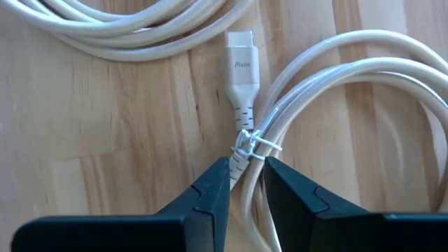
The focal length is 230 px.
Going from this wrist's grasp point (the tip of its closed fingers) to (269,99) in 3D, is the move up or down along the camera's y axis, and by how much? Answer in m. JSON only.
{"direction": "up", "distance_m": 0.035}

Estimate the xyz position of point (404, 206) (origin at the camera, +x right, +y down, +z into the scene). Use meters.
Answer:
(0.111, 0.051, 0.141)

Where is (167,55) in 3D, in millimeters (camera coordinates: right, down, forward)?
(-34, -40, 128)

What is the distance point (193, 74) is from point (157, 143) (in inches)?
1.80

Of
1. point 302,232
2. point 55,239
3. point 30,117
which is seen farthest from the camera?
point 30,117

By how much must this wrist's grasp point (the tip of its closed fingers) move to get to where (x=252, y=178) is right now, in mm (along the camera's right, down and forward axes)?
(2, 10, 13)

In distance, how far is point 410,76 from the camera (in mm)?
127

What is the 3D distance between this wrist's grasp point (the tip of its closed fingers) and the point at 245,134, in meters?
0.018

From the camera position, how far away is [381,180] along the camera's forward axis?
140 mm

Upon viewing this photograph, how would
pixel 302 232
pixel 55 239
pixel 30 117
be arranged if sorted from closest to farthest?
pixel 55 239 < pixel 302 232 < pixel 30 117

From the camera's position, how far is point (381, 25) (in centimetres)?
13.7

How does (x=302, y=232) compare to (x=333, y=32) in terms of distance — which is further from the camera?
(x=333, y=32)

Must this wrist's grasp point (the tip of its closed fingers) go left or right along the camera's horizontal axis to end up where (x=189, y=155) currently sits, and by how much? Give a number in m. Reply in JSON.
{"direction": "left", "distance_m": 0.034}

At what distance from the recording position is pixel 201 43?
0.131m

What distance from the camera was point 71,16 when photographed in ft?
0.387

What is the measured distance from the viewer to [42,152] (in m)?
0.129

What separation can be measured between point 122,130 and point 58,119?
3.7 cm

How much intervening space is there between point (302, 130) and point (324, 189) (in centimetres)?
7.0

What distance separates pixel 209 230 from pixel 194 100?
9.0 centimetres

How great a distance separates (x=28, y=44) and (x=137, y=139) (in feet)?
0.264

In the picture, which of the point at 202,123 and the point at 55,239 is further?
the point at 202,123

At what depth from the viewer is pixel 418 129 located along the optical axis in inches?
5.54

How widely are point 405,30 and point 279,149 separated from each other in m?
0.110

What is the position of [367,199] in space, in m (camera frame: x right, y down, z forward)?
(0.087, 0.046, 0.140)

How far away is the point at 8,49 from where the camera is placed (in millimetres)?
126

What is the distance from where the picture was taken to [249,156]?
4.74 inches
